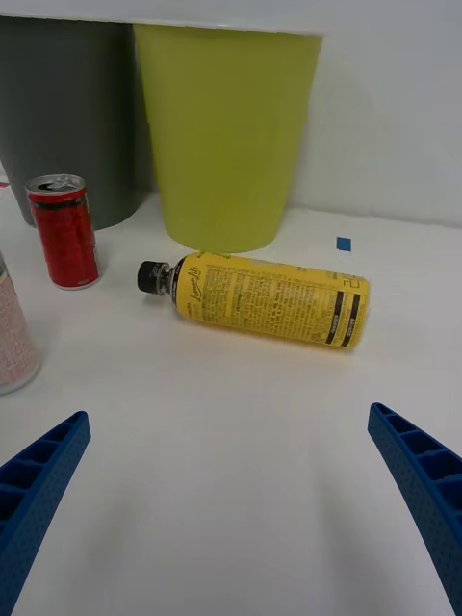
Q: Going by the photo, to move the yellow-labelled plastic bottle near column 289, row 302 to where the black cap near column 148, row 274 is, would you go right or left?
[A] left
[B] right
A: [A] left
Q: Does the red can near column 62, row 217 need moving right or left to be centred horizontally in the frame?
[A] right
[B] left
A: [A] right
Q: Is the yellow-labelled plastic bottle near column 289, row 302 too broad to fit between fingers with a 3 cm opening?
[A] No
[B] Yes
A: [B] Yes
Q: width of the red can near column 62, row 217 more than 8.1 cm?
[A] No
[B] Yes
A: [A] No
